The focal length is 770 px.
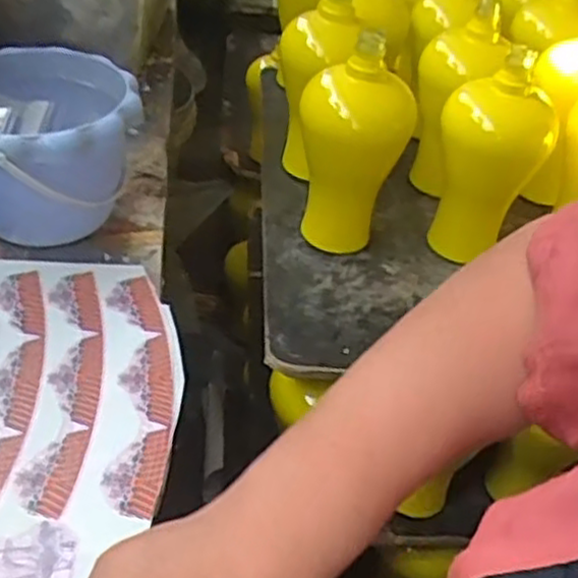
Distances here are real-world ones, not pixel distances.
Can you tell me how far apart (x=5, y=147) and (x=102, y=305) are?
12.9 centimetres

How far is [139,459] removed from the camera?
46.1 cm

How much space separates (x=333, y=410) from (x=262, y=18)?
1.742 metres

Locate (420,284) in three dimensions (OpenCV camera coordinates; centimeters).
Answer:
(12.7, -0.4, 73.9)

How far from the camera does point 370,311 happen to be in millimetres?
700

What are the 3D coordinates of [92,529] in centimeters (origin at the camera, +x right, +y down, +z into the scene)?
(-10.8, 13.2, 42.0)

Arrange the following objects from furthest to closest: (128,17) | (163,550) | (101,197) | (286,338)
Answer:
(128,17) → (286,338) → (101,197) → (163,550)

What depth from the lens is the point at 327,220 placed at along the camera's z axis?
2.409 ft

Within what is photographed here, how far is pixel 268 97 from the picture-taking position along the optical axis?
98.9cm

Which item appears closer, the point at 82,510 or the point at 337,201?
the point at 82,510

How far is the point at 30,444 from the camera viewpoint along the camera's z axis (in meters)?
0.460

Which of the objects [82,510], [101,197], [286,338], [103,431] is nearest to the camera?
[82,510]

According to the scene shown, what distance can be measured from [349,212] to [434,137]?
0.209 meters

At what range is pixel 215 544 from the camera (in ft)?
1.080

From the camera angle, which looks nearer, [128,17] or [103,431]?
[103,431]

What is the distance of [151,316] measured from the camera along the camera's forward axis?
1.821ft

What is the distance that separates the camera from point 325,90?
670 mm

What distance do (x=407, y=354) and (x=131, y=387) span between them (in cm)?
21.2

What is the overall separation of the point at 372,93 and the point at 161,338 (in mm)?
281

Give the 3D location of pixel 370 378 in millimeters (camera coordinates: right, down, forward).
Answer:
(39, 43, 368)

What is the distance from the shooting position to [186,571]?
1.045 ft

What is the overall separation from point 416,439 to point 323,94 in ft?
1.298

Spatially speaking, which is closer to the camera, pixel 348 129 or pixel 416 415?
pixel 416 415
